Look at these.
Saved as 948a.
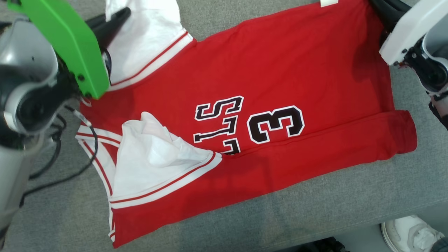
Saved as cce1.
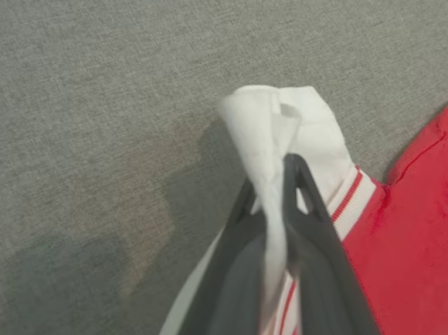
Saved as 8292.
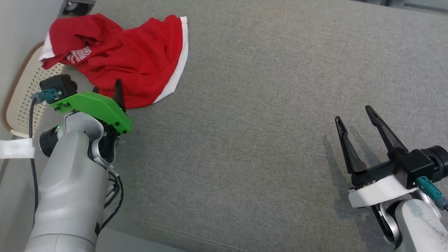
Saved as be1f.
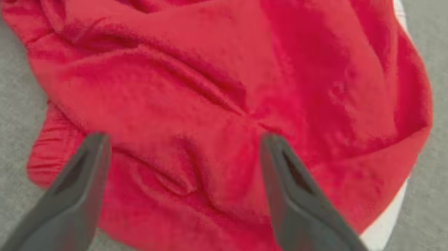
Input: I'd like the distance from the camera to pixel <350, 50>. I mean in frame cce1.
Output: 21.1 centimeters.
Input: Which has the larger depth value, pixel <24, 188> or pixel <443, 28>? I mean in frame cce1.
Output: Pixel <443, 28>.
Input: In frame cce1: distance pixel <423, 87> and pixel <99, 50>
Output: 18.5 centimeters.
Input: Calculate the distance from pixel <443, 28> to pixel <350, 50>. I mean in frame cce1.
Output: 8.7 centimeters.
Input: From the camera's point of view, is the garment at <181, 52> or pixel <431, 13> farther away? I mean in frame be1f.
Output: Pixel <431, 13>.
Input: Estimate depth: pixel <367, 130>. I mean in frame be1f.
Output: 17.6 centimeters.
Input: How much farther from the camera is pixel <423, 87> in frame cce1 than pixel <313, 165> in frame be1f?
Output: 4.2 centimeters.
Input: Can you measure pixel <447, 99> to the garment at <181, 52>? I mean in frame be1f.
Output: 16.8 centimeters.
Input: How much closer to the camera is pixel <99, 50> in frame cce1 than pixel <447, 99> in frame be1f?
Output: 5.7 centimeters.
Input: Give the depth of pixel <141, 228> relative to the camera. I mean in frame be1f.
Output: 14.8 centimeters.
